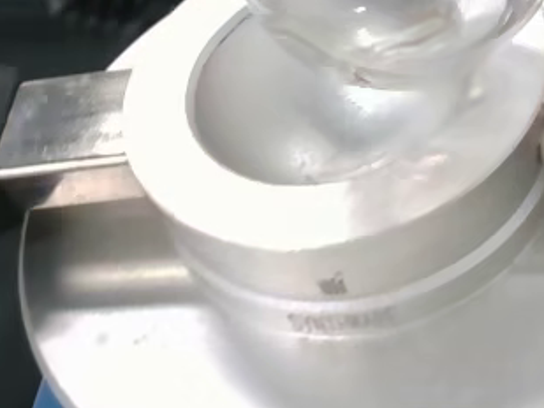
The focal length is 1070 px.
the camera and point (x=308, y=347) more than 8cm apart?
Yes.
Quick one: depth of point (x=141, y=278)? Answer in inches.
8.2in.
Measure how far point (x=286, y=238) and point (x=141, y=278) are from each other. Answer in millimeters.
45mm.
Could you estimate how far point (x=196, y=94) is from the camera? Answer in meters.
0.203m.
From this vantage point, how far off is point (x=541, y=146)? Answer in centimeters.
18.6cm.
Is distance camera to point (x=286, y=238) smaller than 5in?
No.
